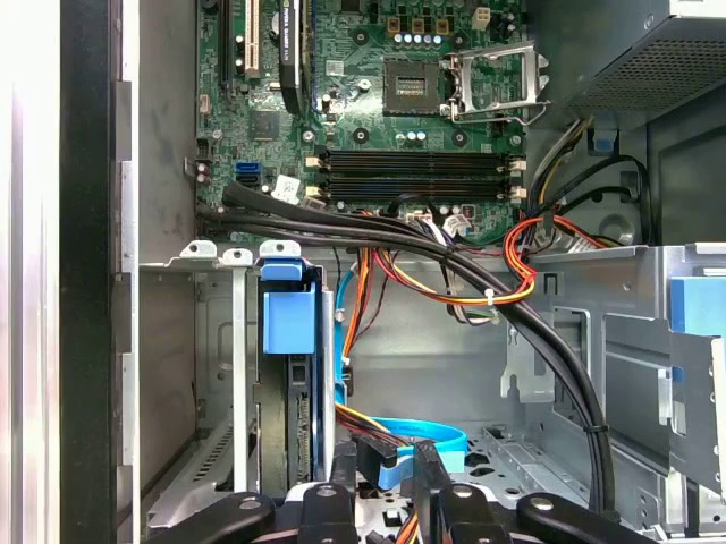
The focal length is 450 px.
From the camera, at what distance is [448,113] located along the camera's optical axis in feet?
1.10

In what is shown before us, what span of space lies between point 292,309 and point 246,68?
211 mm

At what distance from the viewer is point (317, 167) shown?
1.059 ft

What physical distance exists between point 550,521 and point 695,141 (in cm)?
32.3

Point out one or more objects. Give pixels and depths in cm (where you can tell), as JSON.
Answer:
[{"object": "metal cage", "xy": [228, 340]}, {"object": "disk", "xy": [298, 414], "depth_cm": 19.6}, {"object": "green board", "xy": [374, 125], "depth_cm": 33.4}, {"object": "blue cable", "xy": [422, 434]}]

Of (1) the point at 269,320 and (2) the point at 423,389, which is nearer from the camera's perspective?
(1) the point at 269,320

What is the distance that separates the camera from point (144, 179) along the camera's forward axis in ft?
0.80

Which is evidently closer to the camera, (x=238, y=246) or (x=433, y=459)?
(x=433, y=459)

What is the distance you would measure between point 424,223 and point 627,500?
193 mm

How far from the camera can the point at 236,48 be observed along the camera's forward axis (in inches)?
12.74

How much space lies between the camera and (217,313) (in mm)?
338

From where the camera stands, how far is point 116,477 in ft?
0.57

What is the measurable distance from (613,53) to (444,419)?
0.27 meters

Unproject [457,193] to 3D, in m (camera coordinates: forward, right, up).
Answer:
(0.331, 0.070, 0.062)

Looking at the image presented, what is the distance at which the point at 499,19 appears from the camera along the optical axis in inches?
13.40

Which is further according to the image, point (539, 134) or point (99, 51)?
point (539, 134)

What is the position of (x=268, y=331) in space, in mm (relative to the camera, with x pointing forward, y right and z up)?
(188, -40, -23)

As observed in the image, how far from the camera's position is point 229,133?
326mm
